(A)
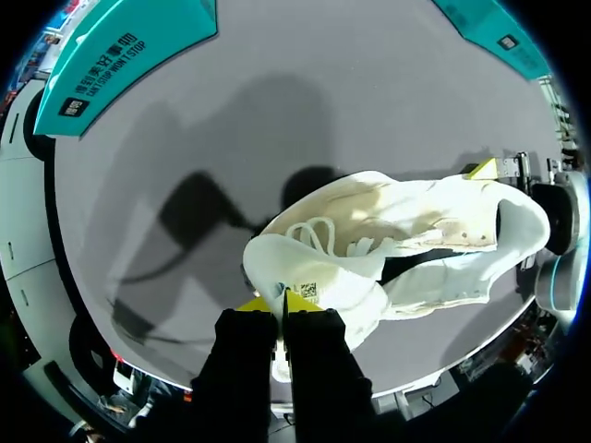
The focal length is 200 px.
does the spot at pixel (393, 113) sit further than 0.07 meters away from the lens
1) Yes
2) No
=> 1)
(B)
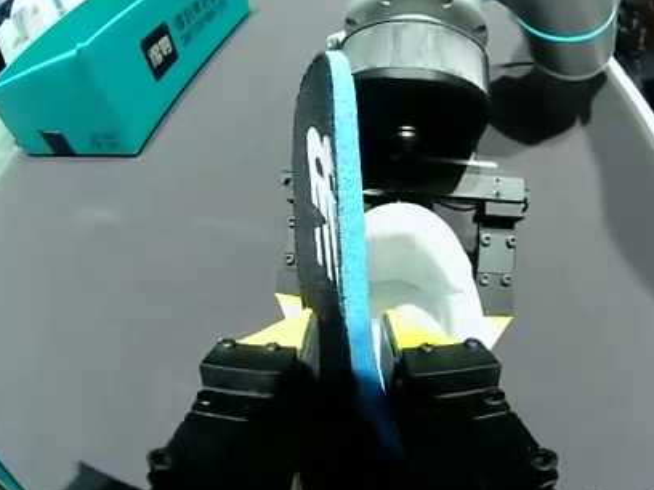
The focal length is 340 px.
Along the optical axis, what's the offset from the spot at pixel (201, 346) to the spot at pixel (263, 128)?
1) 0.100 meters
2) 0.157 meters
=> 1)
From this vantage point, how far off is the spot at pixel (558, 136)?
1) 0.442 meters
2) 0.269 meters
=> 2)
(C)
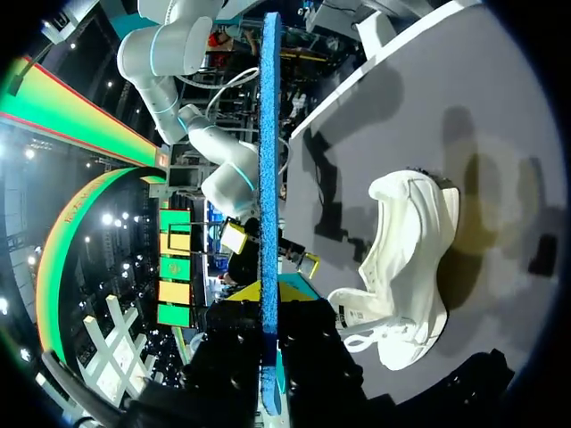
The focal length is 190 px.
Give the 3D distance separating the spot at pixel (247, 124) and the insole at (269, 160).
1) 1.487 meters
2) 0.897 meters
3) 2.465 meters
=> 3)
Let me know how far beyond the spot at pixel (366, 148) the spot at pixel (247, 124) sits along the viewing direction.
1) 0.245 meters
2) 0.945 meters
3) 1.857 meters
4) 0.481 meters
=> 3)
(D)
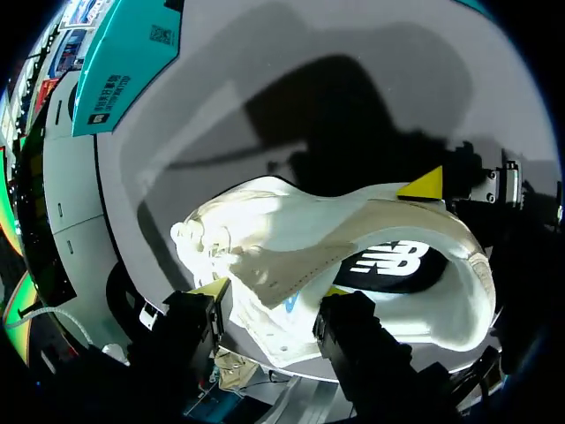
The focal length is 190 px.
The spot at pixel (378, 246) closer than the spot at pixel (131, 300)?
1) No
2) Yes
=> 2)
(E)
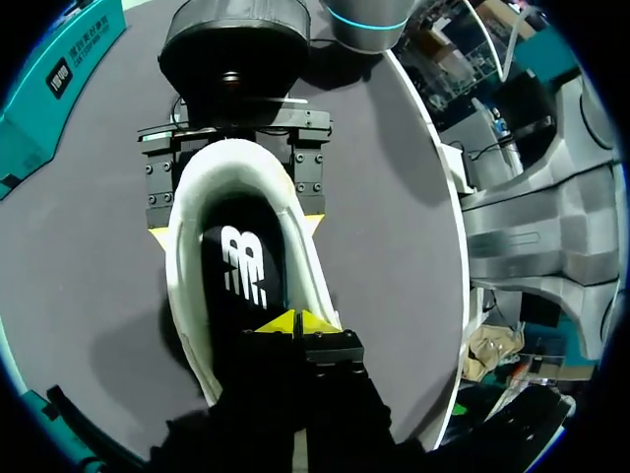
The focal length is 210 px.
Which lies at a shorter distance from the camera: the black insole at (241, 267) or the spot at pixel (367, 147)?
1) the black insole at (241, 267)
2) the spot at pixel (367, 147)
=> 1)
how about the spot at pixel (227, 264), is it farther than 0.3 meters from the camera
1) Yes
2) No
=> 2)
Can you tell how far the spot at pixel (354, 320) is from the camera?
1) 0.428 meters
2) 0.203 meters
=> 2)
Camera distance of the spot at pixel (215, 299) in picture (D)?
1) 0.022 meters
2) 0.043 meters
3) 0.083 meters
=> 3)
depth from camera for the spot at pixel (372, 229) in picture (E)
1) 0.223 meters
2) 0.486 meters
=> 1)
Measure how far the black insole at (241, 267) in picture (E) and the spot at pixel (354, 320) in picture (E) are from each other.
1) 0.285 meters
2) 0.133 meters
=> 2)
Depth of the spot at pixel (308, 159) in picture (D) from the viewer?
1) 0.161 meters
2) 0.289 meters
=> 1)
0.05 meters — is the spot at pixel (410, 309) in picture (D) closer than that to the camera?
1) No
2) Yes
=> 1)
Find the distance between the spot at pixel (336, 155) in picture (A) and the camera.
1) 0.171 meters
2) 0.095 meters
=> 1)
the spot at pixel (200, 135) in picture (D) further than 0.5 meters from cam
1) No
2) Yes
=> 1)
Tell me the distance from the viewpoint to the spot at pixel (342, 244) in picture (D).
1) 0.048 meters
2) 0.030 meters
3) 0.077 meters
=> 3)
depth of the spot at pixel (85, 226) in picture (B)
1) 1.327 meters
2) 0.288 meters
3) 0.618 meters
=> 2)
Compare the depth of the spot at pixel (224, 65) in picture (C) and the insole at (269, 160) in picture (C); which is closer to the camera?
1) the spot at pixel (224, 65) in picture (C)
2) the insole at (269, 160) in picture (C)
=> 2)
